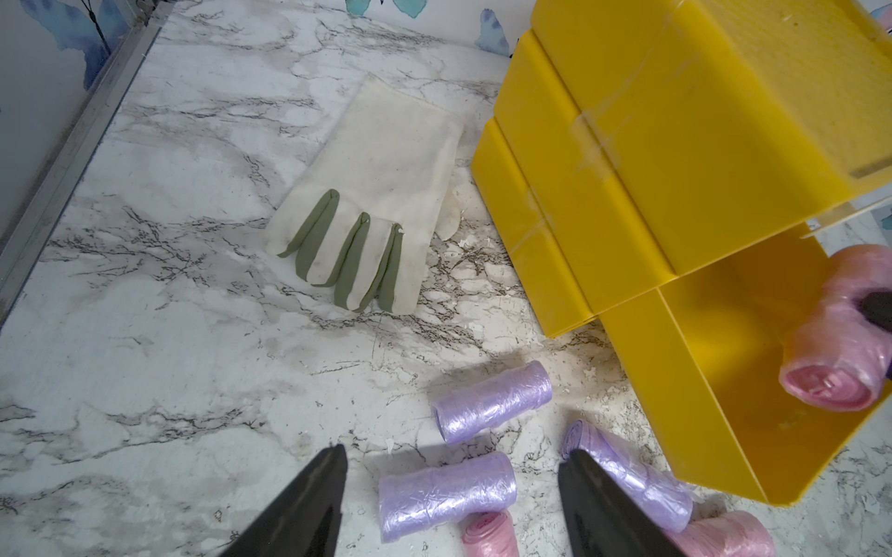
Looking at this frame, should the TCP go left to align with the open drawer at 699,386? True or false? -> false
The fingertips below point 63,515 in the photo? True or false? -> false
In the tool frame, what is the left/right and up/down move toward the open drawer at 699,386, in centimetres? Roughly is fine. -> 15 right; 5 down
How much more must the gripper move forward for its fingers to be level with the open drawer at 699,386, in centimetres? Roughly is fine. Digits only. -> 8
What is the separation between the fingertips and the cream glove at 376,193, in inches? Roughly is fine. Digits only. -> 11
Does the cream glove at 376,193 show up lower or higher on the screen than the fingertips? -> higher
